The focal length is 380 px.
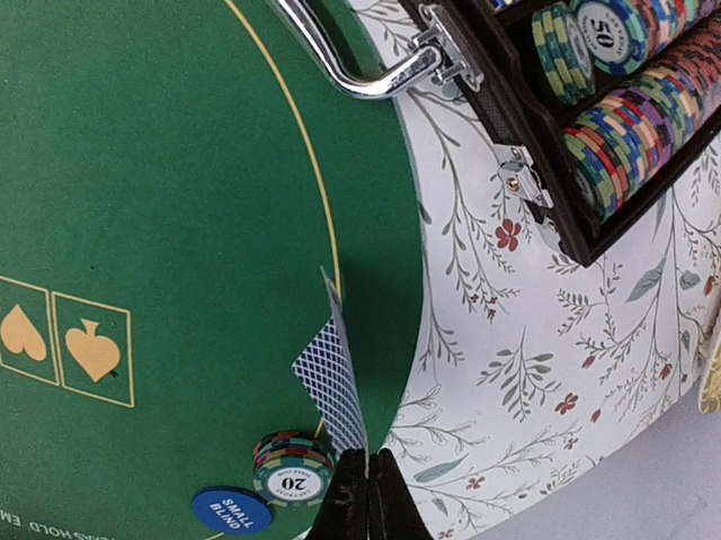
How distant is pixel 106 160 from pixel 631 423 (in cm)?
37.3

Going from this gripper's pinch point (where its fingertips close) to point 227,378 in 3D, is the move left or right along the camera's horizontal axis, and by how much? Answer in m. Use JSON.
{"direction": "left", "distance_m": 0.063}

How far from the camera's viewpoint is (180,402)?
0.533 feet

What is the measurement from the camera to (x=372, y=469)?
0.278ft

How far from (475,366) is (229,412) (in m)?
0.124

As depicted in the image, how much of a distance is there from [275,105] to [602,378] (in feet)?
0.792

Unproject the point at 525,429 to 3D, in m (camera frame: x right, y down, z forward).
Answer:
(0.101, 0.100, 0.209)

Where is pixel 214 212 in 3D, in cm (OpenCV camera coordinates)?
(-5.6, -2.1, 13.9)

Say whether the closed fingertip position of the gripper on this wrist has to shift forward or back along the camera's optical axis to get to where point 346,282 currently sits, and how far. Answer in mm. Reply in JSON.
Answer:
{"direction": "forward", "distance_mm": 64}

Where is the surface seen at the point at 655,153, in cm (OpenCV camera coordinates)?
(11.3, -4.4, 11.4)

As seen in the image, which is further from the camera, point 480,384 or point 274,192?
point 480,384

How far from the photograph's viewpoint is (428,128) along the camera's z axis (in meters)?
0.144

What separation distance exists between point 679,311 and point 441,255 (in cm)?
19.9

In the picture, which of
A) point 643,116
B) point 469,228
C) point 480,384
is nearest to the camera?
point 643,116

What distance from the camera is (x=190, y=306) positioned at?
0.149 metres

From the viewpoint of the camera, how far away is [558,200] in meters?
0.127

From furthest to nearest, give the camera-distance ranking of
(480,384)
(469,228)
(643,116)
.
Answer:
(480,384)
(469,228)
(643,116)

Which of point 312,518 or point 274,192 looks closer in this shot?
point 274,192

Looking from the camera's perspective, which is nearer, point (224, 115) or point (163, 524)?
point (224, 115)

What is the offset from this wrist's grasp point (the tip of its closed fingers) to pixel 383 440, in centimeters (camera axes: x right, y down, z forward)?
(1.0, 3.8, 9.4)

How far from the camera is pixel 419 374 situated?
0.591 ft

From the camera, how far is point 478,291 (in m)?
0.171

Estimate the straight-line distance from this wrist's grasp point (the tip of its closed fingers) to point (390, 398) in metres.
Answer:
0.087

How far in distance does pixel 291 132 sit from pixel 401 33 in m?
0.058

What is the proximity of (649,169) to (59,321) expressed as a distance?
26.2cm

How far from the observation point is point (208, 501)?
0.183 metres

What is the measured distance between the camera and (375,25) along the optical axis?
0.127 m
